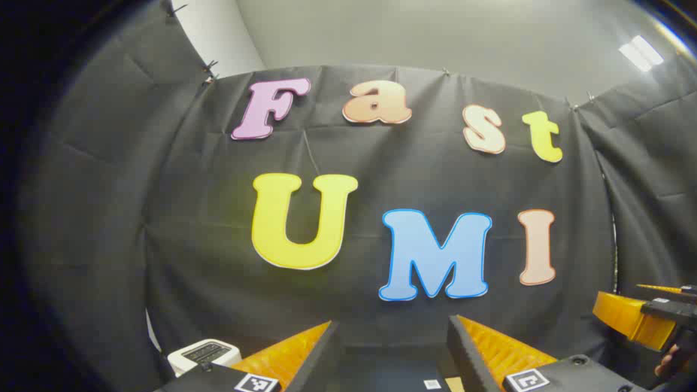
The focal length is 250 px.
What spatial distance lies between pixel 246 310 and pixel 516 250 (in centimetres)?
93.8

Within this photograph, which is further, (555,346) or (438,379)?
(555,346)

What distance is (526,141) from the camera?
2.477 ft

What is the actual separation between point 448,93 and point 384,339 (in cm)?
106.5

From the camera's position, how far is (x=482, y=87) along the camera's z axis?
847 mm

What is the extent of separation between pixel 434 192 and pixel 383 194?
0.553ft

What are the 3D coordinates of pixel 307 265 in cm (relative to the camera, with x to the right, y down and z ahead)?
(-13.0, 23.3, 69.3)

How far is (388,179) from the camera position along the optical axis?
76.4 cm

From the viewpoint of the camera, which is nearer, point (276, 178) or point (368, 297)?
point (368, 297)

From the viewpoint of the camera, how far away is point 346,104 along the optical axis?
0.873m

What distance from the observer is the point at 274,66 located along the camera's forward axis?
8.250 ft

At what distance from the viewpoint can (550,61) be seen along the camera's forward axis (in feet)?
4.676

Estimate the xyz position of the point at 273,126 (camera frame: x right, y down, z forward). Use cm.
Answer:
(-30.3, -31.2, 88.4)

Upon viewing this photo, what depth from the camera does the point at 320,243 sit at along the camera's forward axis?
0.709 meters

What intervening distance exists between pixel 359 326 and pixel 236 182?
27.04 inches

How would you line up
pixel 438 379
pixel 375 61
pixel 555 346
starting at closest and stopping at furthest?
pixel 438 379, pixel 555 346, pixel 375 61

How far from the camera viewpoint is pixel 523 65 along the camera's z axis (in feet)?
5.398

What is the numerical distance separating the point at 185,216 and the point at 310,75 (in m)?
0.840

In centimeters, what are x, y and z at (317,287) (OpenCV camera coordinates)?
(-10.2, 30.9, 68.0)

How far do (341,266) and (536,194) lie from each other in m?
0.754

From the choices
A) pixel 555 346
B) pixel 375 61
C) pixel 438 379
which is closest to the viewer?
pixel 438 379

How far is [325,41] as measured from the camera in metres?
2.107

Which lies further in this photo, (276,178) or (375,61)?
(375,61)
